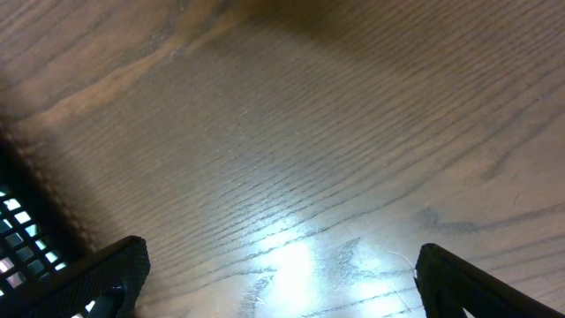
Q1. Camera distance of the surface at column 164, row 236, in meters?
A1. 0.236 m

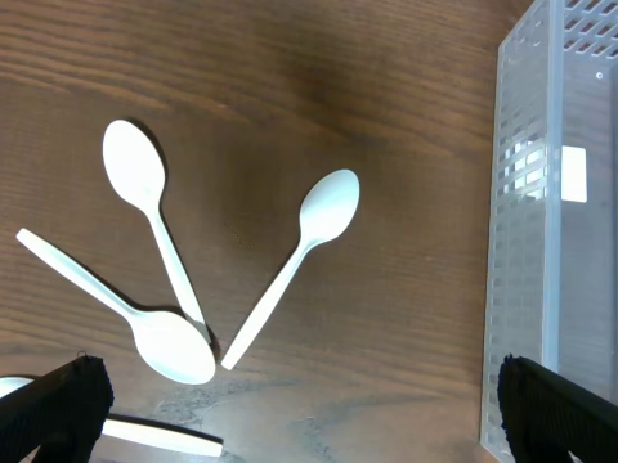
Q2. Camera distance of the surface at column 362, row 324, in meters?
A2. 0.305 m

